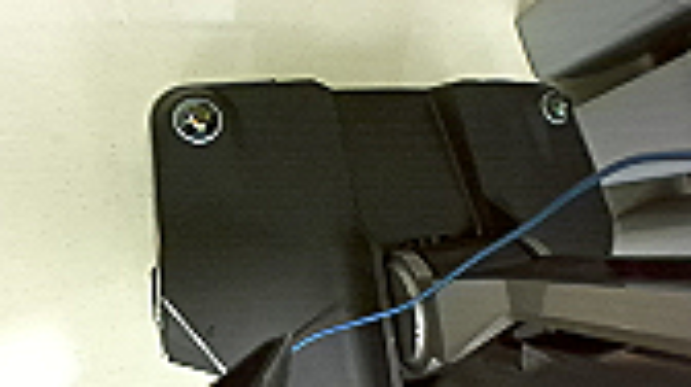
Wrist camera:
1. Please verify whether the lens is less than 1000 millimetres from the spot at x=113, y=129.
Yes
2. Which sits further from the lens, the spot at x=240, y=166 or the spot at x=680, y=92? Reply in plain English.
It's the spot at x=680, y=92.
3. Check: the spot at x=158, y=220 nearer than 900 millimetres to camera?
Yes
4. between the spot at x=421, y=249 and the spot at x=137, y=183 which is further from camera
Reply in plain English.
The spot at x=137, y=183, I'd say.
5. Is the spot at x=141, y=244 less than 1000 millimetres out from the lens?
Yes
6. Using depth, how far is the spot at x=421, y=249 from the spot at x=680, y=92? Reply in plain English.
About 661 millimetres apart.
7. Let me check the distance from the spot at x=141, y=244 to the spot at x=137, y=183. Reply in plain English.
Straight line: 110 millimetres.
